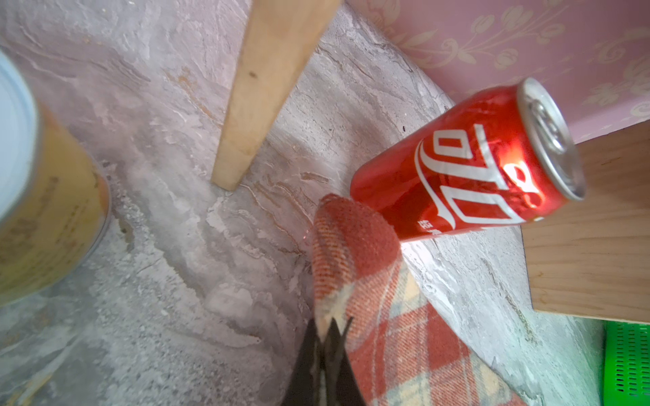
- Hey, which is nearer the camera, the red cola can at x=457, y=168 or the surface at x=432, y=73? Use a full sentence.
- Comparing how far the red cola can at x=457, y=168 and the surface at x=432, y=73 are from the camera, the nearer is the red cola can at x=457, y=168.
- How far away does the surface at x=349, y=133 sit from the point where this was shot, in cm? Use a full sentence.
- The surface at x=349, y=133 has a depth from the camera of 20.3 cm.
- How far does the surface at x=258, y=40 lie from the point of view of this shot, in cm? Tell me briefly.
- The surface at x=258, y=40 sits 5.1 cm from the camera.
